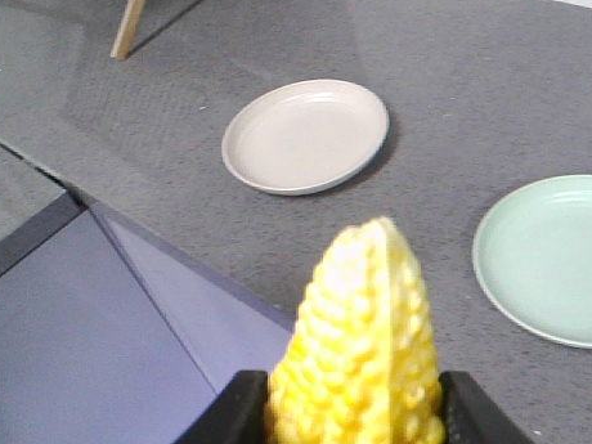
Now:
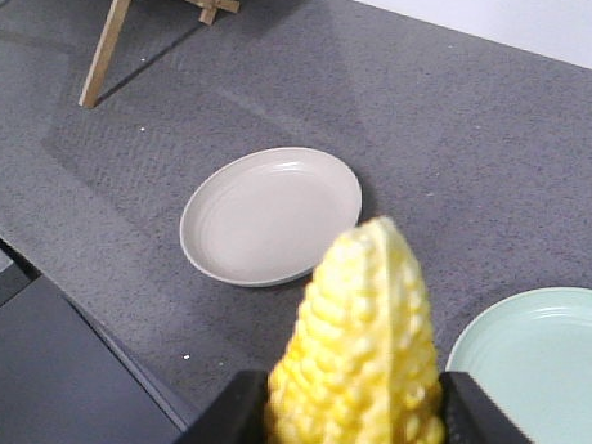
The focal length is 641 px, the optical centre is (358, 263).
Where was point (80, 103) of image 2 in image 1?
[112, 55]
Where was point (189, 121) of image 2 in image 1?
[218, 67]
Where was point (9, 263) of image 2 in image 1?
[62, 192]
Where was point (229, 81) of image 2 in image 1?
[252, 32]
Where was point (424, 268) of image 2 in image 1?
[446, 173]
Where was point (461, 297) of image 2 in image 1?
[481, 194]
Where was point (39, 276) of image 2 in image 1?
[86, 207]
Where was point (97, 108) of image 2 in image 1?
[128, 60]
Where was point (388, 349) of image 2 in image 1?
moved
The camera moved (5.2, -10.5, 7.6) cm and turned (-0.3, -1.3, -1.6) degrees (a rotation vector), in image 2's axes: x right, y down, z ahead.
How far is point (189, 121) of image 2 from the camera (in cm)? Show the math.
In image 1: (218, 67)
Lens distortion: small
Corrected for the turn = (218, 67) rotated by (0.3, 1.3, 1.6) degrees = (238, 61)
Parallax in y = 61 - 121 = -60 px
Pixels from centre = 61 - 263 = -202 px
Depth = (focal length * move down - pixels from centre * move ahead) / parallax = (641 * (-10.5) - (-202) * 7.6) / (-60) = (-6730.5 - (-1535.2)) / (-60) = -5195.3 / (-60) = 86.6 cm
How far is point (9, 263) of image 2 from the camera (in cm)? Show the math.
In image 1: (62, 192)
Lens distortion: small
Corrected for the turn = (62, 192) rotated by (0.3, 1.3, 1.6) degrees = (81, 181)
Parallax in y = 181 - 263 = -82 px
Pixels from centre = 181 - 263 = -82 px
Depth = (focal length * move down - pixels from centre * move ahead) / parallax = (641 * (-10.5) - (-82) * 7.6) / (-82) = (-6730.5 - (-623.2)) / (-82) = -6107.3 / (-82) = 74.5 cm
